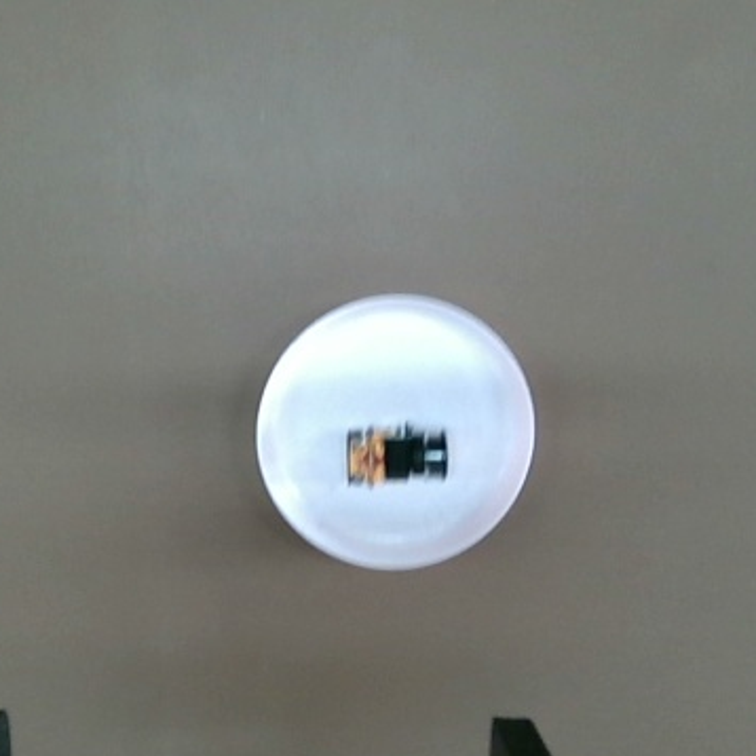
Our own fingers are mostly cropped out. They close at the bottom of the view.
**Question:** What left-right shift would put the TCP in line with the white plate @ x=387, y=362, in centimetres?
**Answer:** 6.6 centimeters right

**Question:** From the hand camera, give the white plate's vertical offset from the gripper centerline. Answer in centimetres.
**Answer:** 6.7 centimeters up

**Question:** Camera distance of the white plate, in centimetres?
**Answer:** approximately 55.1 centimeters

